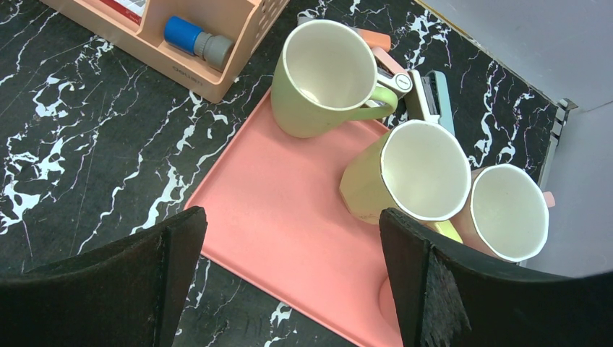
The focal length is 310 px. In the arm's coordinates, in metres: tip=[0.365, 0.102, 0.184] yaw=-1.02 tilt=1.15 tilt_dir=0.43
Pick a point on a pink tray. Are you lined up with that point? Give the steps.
Pink tray: at (286, 238)
Going straight down, the gripper lands at: (252, 238)
Offset right in the image ~ 0.034 m
Offset up in the image ~ 0.000 m
Image right, in the arm's axes = (cos(yaw), sin(yaw)) = (cos(-1.02), sin(-1.02)) = (0.523, -0.852)
Image up, in the arm's axes = (-sin(yaw), cos(yaw)) = (0.852, 0.523)
Move = offset right * image right + offset up * image up = 0.034 * (0.523, -0.852) + 0.000 * (0.852, 0.523) = (0.018, -0.029) m
New position = tip + move = (0.365, 0.102) + (0.018, -0.029) = (0.383, 0.073) m
Length of the move = sqrt(0.018**2 + (-0.029)**2) = 0.034 m
Lined up (within 0.02 m)? 0.034 >= 0.02, so no
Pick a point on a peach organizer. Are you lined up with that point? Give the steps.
Peach organizer: at (239, 19)
Going straight down, the gripper lands at: (252, 238)
Offset right in the image ~ -0.026 m
Offset up in the image ~ 0.193 m
Image right, in the arm's axes = (cos(yaw), sin(yaw)) = (cos(-1.02), sin(-1.02)) = (0.523, -0.852)
Image up, in the arm's axes = (-sin(yaw), cos(yaw)) = (0.852, 0.523)
Move = offset right * image right + offset up * image up = -0.026 * (0.523, -0.852) + 0.193 * (0.852, 0.523) = (0.151, 0.123) m
New position = tip + move = (0.365, 0.102) + (0.151, 0.123) = (0.516, 0.225) m
Length of the move = sqrt(0.151**2 + 0.123**2) = 0.195 m
Lined up (within 0.02 m)? 0.195 >= 0.02, so no
